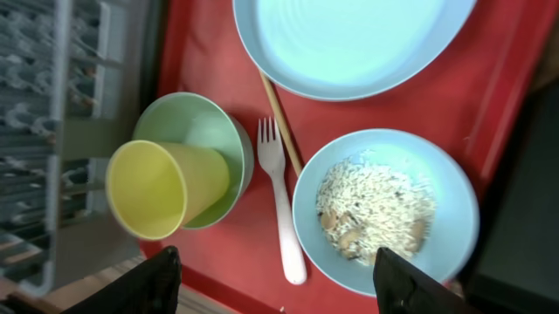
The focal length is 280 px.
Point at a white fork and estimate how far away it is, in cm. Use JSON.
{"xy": [271, 148], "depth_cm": 26.1}
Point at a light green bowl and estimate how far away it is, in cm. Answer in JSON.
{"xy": [183, 119], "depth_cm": 27.3}
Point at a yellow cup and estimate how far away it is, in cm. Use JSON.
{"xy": [168, 177], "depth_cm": 24.7}
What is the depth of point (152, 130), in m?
0.266
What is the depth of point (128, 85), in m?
0.270
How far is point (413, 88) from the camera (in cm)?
22.1
